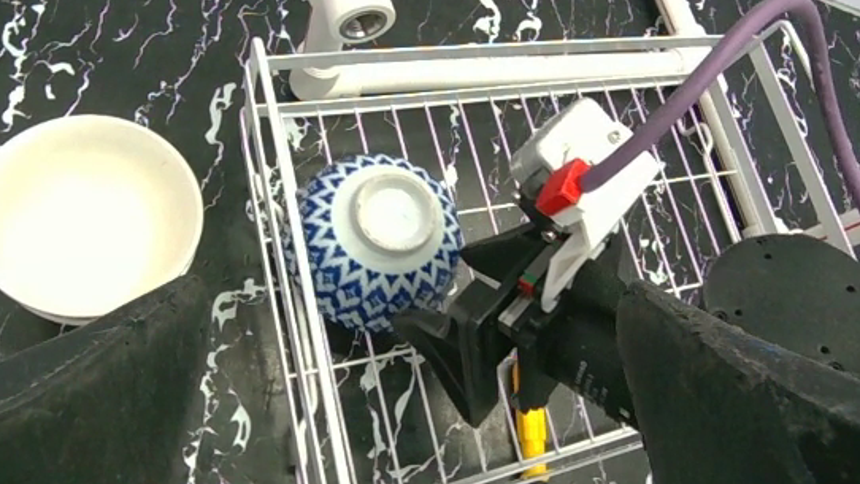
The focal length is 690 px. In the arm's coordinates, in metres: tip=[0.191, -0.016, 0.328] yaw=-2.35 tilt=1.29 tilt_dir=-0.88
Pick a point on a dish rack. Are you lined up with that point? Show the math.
Dish rack: pixel (394, 460)
Where the gripper would land if lowered vertically: (258, 426)
Error right in the picture ≈ 0.087 m
Error up in the picture ≈ -0.018 m
Picture right, in the arm's axes = (cos(yaw), sin(yaw)) = (cos(-2.35), sin(-2.35)) = (-0.703, -0.711)
Picture up, in the arm's axes = (-sin(yaw), cos(yaw)) = (0.711, -0.703)
Move = error right · picture right + error up · picture up = 0.087 · (-0.703, -0.711) + (-0.018) · (0.711, -0.703) = (-0.074, -0.049) m
Goal = tip + move = (0.191, -0.016) + (-0.074, -0.049) = (0.117, -0.065) m
Length of the move = √((-0.074)² + (-0.049)²) = 0.089 m
Lined up (within 0.02 m)? 0.089 ≥ 0.02, so no
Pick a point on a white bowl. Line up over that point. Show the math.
White bowl: pixel (86, 189)
Where the gripper would land if lowered vertically: (258, 426)
Error right in the picture ≈ -0.116 m
Error up in the picture ≈ 0.127 m
Picture right, in the arm's axes = (cos(yaw), sin(yaw)) = (cos(-2.35), sin(-2.35)) = (-0.703, -0.711)
Picture up, in the arm's axes = (-sin(yaw), cos(yaw)) = (0.711, -0.703)
Move = error right · picture right + error up · picture up = -0.116 · (-0.703, -0.711) + 0.127 · (0.711, -0.703) = (0.172, -0.007) m
Goal = tip + move = (0.191, -0.016) + (0.172, -0.007) = (0.363, -0.023) m
Length of the move = √(0.172² + (-0.007)²) = 0.172 m
Lined up already (within 0.02 m)? 0.172 ≥ 0.02, so no
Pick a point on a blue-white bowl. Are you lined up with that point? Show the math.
Blue-white bowl: pixel (376, 207)
Where the gripper would land if lowered vertically: (258, 426)
Error right in the picture ≈ 0.046 m
Error up in the picture ≈ 0.114 m
Picture right, in the arm's axes = (cos(yaw), sin(yaw)) = (cos(-2.35), sin(-2.35)) = (-0.703, -0.711)
Picture up, in the arm's axes = (-sin(yaw), cos(yaw)) = (0.711, -0.703)
Move = error right · picture right + error up · picture up = 0.046 · (-0.703, -0.711) + 0.114 · (0.711, -0.703) = (0.049, -0.113) m
Goal = tip + move = (0.191, -0.016) + (0.049, -0.113) = (0.240, -0.129) m
Length of the move = √(0.049² + (-0.113)²) = 0.123 m
Lined up (within 0.02 m)? 0.123 ≥ 0.02, so no
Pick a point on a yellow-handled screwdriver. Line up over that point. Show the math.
Yellow-handled screwdriver: pixel (530, 432)
Where the gripper would land if lowered vertically: (258, 426)
Error right in the picture ≈ 0.179 m
Error up in the picture ≈ 0.001 m
Picture right, in the arm's axes = (cos(yaw), sin(yaw)) = (cos(-2.35), sin(-2.35)) = (-0.703, -0.711)
Picture up, in the arm's axes = (-sin(yaw), cos(yaw)) = (0.711, -0.703)
Move = error right · picture right + error up · picture up = 0.179 · (-0.703, -0.711) + 0.001 · (0.711, -0.703) = (-0.125, -0.128) m
Goal = tip + move = (0.191, -0.016) + (-0.125, -0.128) = (0.066, -0.144) m
Length of the move = √((-0.125)² + (-0.128)²) = 0.179 m
Lined up already (within 0.02 m)? 0.179 ≥ 0.02, so no
